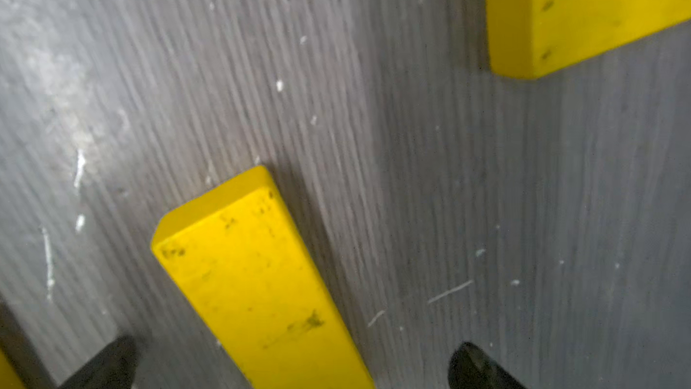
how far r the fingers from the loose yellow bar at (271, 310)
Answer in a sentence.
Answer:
From the fingertips, the distance to the loose yellow bar at (271, 310) comes to 30 mm.
